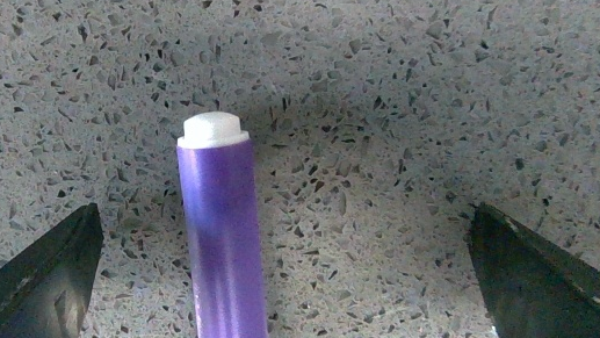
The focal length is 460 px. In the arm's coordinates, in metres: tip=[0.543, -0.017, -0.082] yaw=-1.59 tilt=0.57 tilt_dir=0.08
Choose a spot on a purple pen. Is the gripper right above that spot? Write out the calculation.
Purple pen: pixel (214, 149)
Spot straight below the gripper: (279, 222)
Gap right in the picture ≈ -0.013 m
Gap up in the picture ≈ 0.017 m
Picture right, in the arm's axes = (cos(yaw), sin(yaw)) = (cos(-1.59), sin(-1.59)) = (-0.019, -1.000)
Picture up, in the arm's axes = (-sin(yaw), cos(yaw)) = (1.000, -0.019)
Move = gap right × picture right + gap up × picture up = -0.013 × (-0.019, -1.000) + 0.017 × (1.000, -0.019) = (0.017, 0.013) m
Goal = tip + move = (0.543, -0.017) + (0.017, 0.013) = (0.560, -0.004) m
Distance to move = √(0.017² + 0.013²) = 0.021 m
Lined up (within 0.02 m)? 0.021 ≥ 0.02, so no
